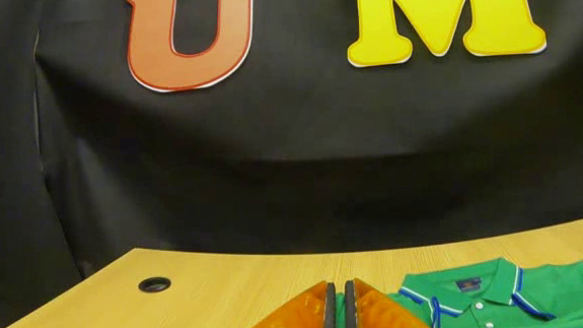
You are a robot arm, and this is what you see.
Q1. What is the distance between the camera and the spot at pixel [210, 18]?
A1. Its depth is about 0.500 m.

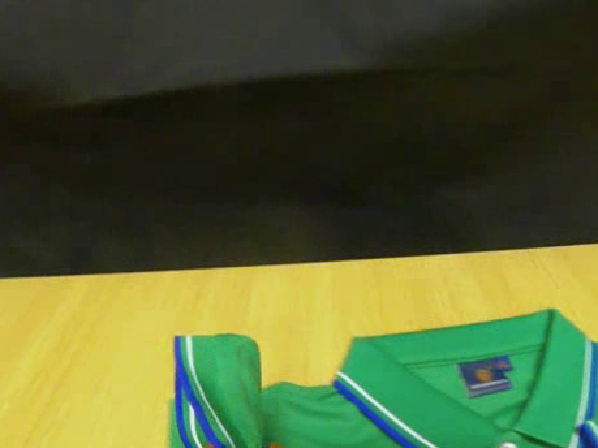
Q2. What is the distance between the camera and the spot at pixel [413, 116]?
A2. Its depth is about 0.280 m.

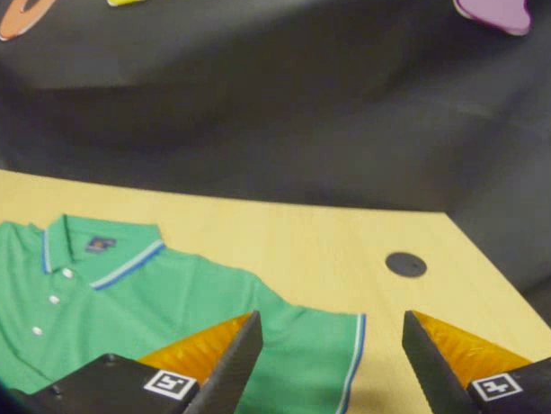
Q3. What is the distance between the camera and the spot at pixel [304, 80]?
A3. Its depth is about 0.346 m.

